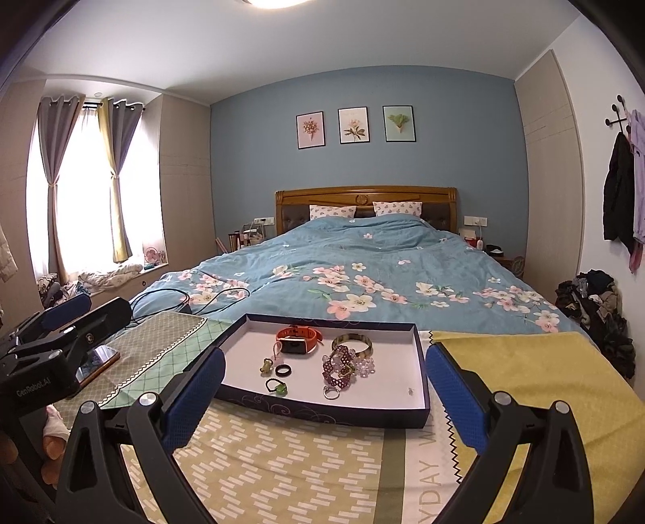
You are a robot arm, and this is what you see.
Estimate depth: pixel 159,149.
around 1.86 m

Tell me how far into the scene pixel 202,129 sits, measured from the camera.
around 2.40 m

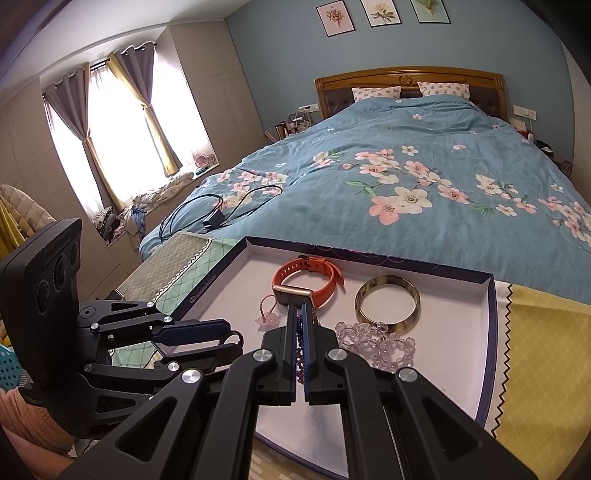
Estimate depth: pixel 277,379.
around 0.07 m

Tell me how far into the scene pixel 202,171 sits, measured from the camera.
around 2.23 m

